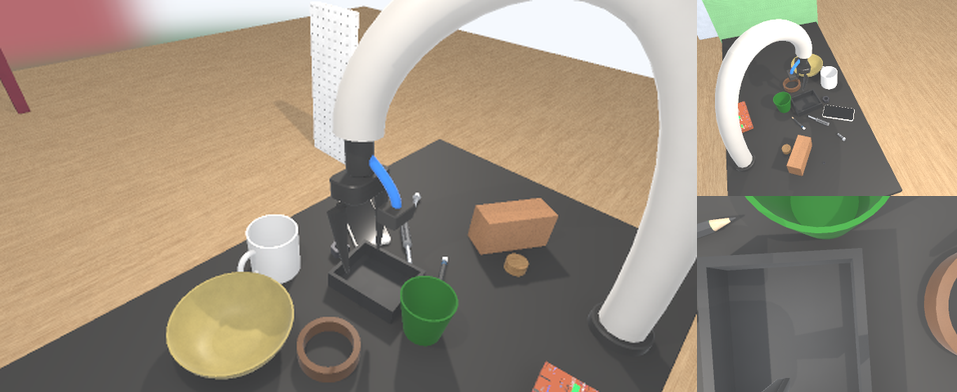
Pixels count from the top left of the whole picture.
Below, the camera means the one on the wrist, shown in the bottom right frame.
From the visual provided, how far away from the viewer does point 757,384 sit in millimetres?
195

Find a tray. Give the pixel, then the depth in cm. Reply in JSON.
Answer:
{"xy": [788, 341], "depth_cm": 19.3}

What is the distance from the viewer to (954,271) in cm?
16.5

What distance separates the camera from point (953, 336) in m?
0.166

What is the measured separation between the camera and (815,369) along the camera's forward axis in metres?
0.193

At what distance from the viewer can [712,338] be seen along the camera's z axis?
166 millimetres
